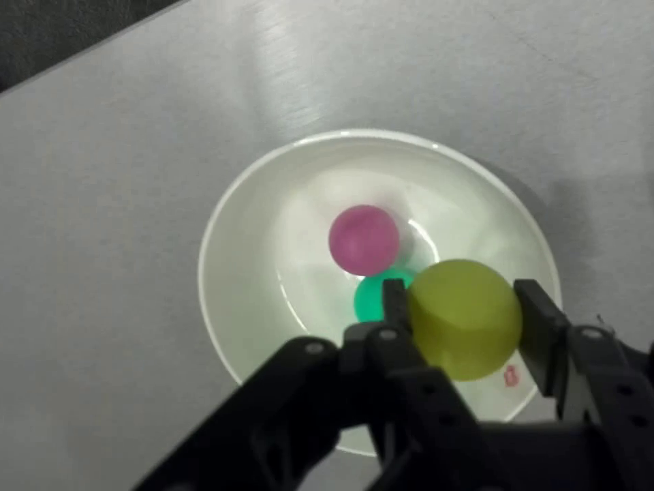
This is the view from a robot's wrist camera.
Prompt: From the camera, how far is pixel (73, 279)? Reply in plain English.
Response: About 391 mm from the camera.

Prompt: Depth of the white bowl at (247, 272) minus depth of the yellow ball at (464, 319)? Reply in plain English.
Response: By about 139 mm.

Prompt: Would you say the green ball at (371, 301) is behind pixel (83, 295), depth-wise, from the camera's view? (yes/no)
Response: No.

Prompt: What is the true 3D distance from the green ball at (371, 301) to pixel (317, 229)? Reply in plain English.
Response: Roughly 56 mm.

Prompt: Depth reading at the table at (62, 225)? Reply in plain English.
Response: Looks like 376 mm.

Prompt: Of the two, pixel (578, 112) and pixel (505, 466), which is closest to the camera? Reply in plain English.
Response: The nearer one is pixel (505, 466).

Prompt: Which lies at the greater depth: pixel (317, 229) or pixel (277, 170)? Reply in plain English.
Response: That would be pixel (317, 229).

